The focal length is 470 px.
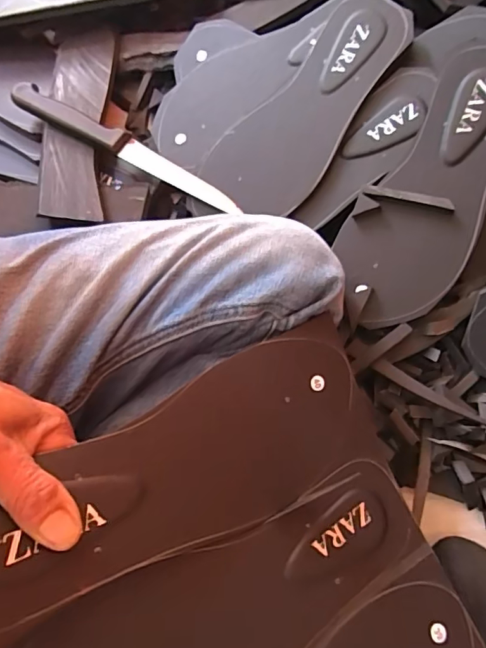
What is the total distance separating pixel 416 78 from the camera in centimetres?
39.7

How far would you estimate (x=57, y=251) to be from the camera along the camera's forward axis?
347mm

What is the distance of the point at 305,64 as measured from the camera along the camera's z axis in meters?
0.423

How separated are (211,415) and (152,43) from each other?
16.64 inches

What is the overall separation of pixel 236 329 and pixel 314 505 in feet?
0.406

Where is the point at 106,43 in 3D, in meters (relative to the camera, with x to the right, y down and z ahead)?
(-0.147, -0.304, 0.513)

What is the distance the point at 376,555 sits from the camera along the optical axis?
0.305m

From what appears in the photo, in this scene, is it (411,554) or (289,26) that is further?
(289,26)

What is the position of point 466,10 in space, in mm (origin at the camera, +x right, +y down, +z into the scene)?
(192, -269, 389)

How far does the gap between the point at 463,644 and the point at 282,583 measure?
0.424ft

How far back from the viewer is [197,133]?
464mm

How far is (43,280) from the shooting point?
337 millimetres

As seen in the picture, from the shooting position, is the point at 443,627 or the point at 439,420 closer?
the point at 443,627

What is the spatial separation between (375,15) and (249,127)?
14.2 cm

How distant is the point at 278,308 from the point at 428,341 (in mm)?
154

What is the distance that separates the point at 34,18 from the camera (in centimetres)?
49.9

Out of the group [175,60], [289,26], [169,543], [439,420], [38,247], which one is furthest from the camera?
[175,60]

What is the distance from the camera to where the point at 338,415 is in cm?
32.2

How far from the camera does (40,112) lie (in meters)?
0.463

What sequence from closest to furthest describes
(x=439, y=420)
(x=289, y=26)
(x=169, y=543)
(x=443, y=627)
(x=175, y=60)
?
(x=169, y=543) < (x=443, y=627) < (x=439, y=420) < (x=289, y=26) < (x=175, y=60)

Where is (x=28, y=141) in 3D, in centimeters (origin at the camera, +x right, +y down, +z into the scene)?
(-21.9, -18.7, 49.4)

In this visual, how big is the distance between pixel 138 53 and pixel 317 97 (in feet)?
0.716
